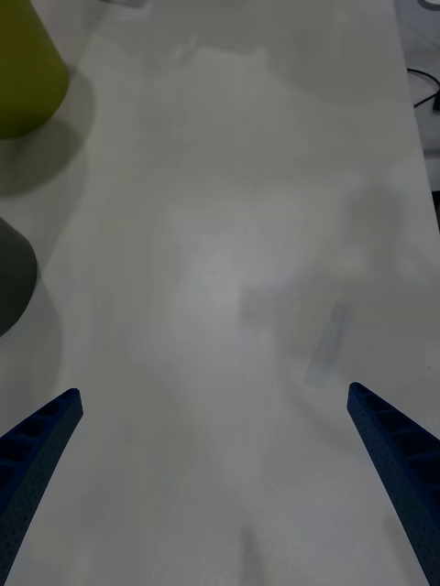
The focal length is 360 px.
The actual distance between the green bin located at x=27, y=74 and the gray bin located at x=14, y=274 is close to 25.7 cm.
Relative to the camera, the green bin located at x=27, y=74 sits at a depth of 44.0 cm.
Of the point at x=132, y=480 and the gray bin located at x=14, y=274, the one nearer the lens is the point at x=132, y=480.
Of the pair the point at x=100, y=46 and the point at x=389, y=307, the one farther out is the point at x=100, y=46.
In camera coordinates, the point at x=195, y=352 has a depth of 35.4 cm.
